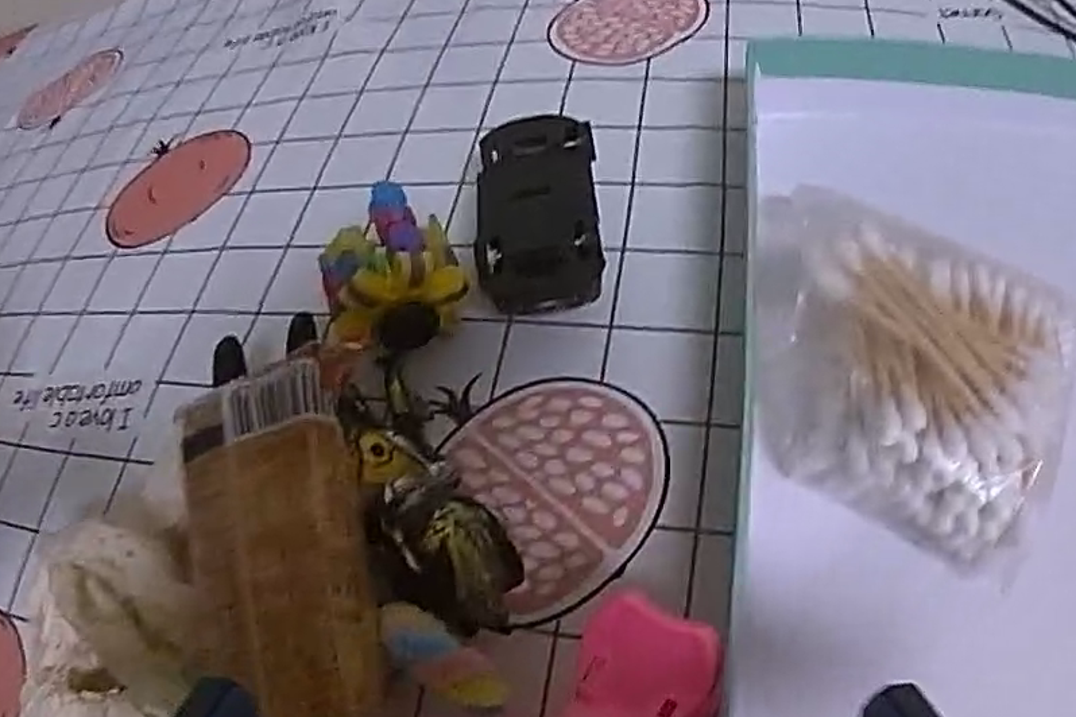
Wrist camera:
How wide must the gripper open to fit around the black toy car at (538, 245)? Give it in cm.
Just about 3.4 cm.
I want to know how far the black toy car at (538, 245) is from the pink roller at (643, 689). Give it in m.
Roughly 0.117 m.
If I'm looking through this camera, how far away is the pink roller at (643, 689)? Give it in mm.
About 151 mm.
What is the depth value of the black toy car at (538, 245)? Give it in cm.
Depth: 21.1 cm.
